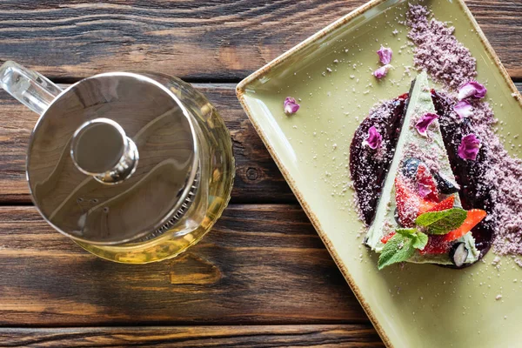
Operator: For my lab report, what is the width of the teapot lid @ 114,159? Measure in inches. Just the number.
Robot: 3.6
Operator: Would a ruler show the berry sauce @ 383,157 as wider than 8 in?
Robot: no
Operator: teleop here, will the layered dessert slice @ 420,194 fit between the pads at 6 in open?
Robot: yes
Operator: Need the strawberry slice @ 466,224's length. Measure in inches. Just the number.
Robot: 1.1
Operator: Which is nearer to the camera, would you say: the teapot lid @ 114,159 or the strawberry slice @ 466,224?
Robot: teapot lid
